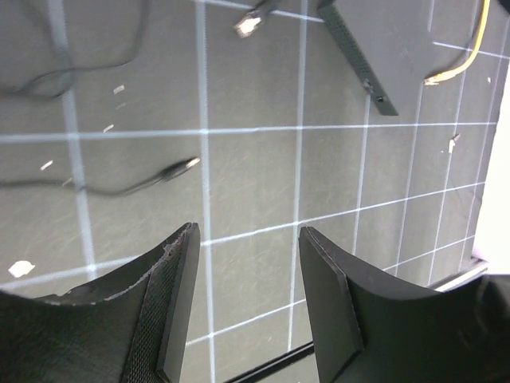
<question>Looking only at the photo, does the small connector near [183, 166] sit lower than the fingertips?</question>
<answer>no</answer>
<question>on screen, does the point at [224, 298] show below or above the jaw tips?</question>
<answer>below</answer>
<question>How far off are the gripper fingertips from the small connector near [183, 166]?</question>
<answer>0.15 meters</answer>
